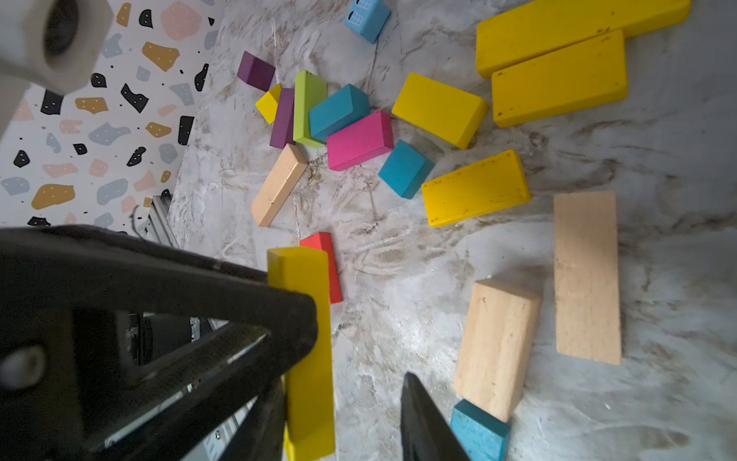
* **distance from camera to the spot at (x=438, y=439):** 2.8 in
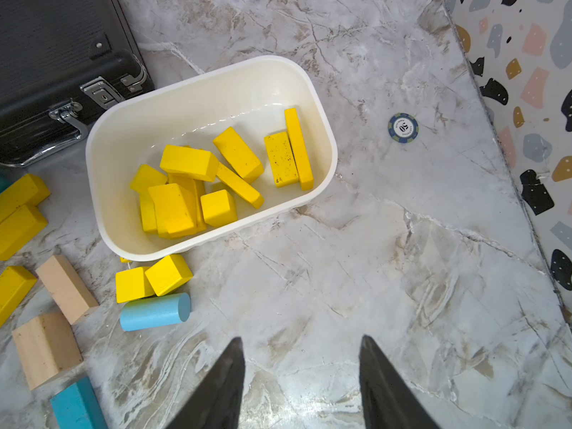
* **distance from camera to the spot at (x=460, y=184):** 11.5 in
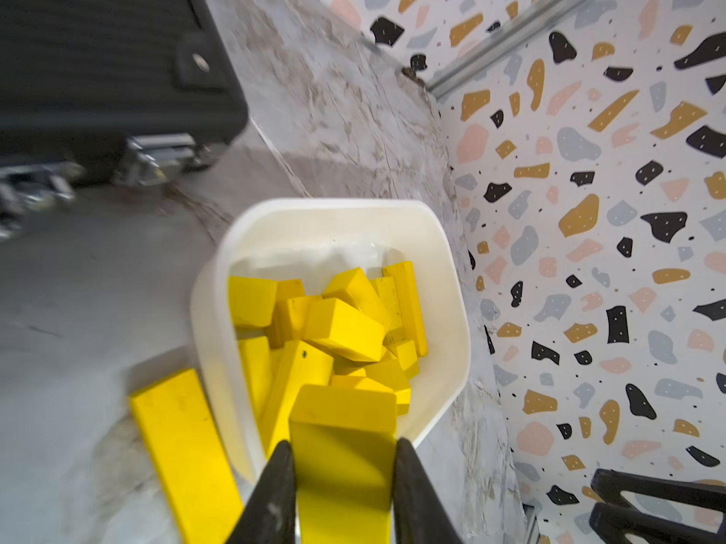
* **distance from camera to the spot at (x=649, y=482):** 7.9 in
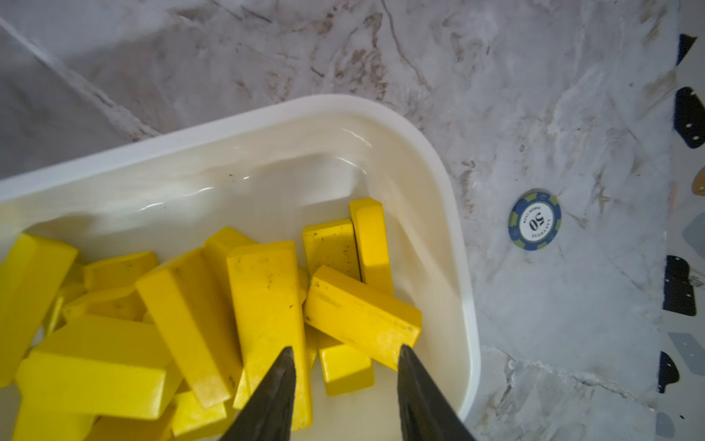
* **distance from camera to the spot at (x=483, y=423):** 8.2 in
